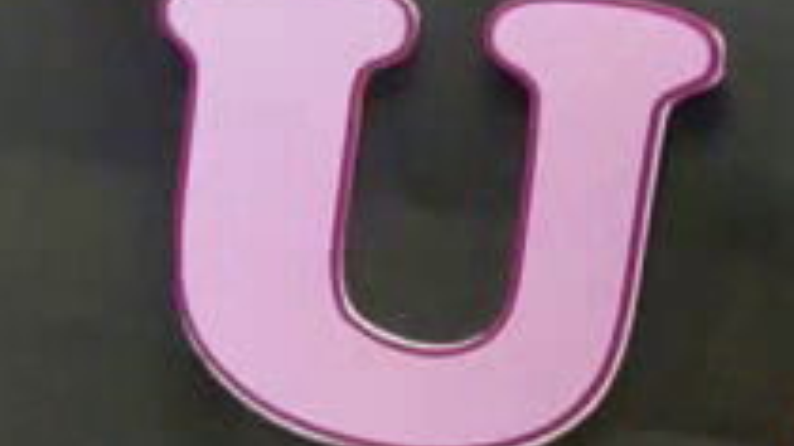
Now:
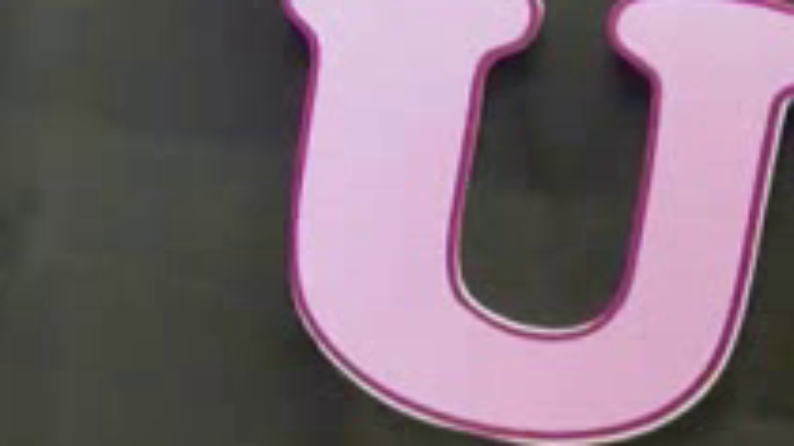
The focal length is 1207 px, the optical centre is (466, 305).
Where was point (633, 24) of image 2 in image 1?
[510, 32]
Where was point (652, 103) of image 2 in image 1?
[531, 112]
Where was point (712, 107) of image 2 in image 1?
[592, 114]
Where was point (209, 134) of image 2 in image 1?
[95, 155]
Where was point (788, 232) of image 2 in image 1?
[673, 238]
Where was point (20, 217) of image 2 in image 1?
out of view
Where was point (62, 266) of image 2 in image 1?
out of view
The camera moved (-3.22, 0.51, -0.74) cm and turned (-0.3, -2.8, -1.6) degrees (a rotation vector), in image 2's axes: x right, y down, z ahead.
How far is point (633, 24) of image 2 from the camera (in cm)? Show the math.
Match in image 1: (510, 32)
Lens distortion: too large to triangulate
Depth by eye ≈ 63.3 cm
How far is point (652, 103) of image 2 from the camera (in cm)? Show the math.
Match in image 1: (531, 112)
Lens distortion: too large to triangulate
Depth by eye ≈ 64.9 cm
